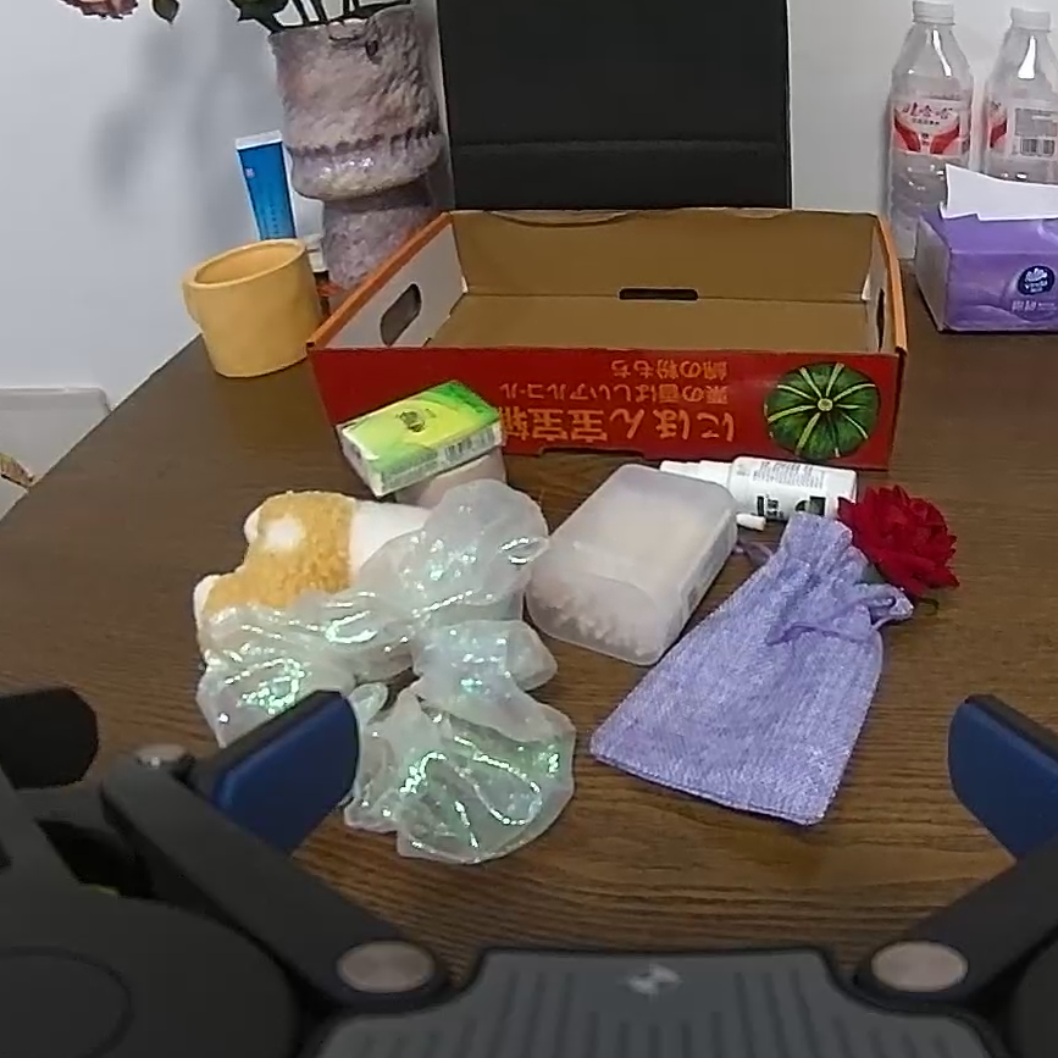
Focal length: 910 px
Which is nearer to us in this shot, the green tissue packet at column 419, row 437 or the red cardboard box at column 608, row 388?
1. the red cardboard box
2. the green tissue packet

2

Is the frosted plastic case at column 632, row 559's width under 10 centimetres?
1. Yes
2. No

1

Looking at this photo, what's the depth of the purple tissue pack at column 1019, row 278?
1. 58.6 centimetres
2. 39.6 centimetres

1

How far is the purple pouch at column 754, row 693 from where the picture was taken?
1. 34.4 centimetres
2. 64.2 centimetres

1

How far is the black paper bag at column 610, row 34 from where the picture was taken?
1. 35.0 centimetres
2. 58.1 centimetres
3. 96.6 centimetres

2

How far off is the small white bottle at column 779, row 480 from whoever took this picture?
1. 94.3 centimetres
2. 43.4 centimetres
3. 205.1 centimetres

2

